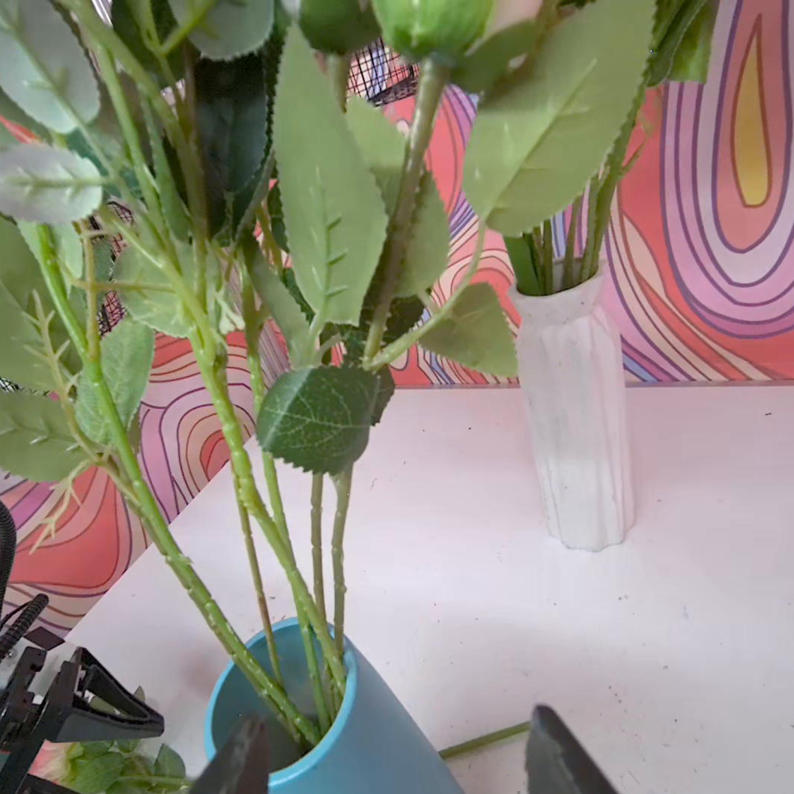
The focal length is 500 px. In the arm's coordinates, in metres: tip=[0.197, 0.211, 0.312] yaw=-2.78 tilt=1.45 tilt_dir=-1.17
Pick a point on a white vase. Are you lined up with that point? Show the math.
White vase: at (570, 344)
Where the gripper would land, going straight down: below the image
Gap right in the image ≈ 0.105 m
Gap up in the image ≈ 0.300 m
Image right, in the arm's axes = (cos(yaw), sin(yaw)) = (cos(-2.78), sin(-2.78)) = (-0.935, -0.354)
Image up, in the arm's axes = (-sin(yaw), cos(yaw)) = (0.354, -0.935)
Move = gap right * image right + gap up * image up = 0.105 * (-0.935, -0.354) + 0.300 * (0.354, -0.935) = (0.008, -0.318) m
Target = tip + move = (0.197, 0.211) + (0.008, -0.318) = (0.205, -0.107) m
Distance to move = sqrt(0.008^2 + (-0.318)^2) = 0.318 m
Lined up (within 0.02 m)? 0.318 >= 0.02, so no
